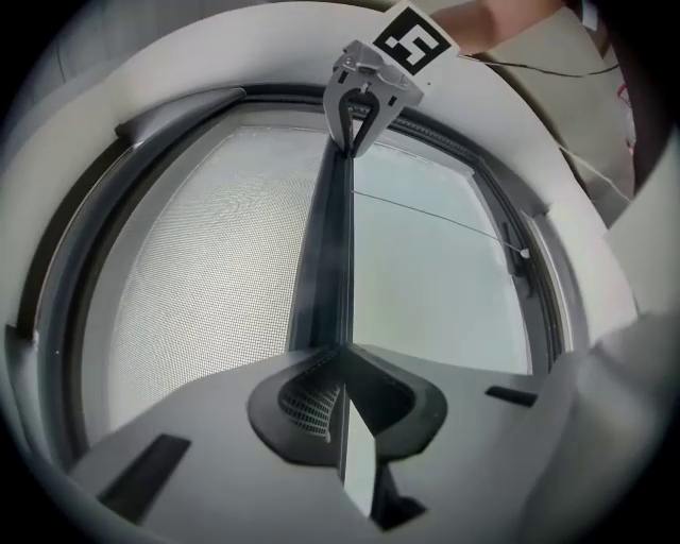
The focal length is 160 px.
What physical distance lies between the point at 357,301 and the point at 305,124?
1.592ft

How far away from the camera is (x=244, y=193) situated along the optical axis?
234 mm

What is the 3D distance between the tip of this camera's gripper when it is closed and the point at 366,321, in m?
0.080

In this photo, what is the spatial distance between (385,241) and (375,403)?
0.212 meters

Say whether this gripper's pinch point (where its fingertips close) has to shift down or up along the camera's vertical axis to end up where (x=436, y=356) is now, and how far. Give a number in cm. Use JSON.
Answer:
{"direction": "down", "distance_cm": 6.2}

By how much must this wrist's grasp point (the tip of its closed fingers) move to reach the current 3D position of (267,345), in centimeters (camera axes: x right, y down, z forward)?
(-8.6, 2.7, 4.4)

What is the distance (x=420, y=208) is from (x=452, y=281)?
0.157m

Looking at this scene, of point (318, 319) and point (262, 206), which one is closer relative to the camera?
point (318, 319)

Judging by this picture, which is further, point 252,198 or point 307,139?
point 307,139

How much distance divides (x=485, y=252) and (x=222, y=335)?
490 millimetres

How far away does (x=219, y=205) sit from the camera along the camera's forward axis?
216 mm

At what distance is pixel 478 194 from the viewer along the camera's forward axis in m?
0.387

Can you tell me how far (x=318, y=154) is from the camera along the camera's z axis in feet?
1.030

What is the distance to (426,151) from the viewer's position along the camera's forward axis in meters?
0.387

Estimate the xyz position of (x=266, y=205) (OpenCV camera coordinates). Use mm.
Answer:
(-117, -103, 231)

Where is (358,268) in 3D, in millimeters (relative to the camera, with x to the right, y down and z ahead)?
(24, -3, 214)

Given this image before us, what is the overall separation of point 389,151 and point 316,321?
0.487m

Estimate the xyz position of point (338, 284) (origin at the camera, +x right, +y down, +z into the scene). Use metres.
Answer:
(-0.002, 0.010, 0.123)

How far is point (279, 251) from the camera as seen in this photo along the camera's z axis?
0.203 m

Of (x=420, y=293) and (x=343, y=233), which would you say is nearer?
(x=343, y=233)

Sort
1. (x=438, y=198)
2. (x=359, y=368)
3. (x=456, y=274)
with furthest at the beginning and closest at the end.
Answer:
(x=438, y=198) → (x=456, y=274) → (x=359, y=368)

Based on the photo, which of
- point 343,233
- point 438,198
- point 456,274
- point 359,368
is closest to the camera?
point 359,368

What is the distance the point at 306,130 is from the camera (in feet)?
1.186

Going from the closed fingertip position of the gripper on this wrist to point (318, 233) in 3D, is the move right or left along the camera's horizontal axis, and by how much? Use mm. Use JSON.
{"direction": "left", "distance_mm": 26}

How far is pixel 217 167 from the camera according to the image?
0.827ft

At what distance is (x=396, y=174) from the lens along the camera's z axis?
1.099 ft

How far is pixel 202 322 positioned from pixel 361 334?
0.187m
